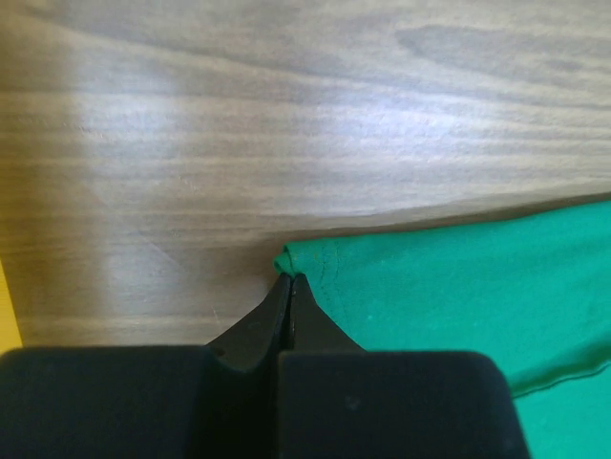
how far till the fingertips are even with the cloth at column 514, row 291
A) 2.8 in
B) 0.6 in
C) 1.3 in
B
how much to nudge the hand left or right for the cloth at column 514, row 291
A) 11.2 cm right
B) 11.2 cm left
A
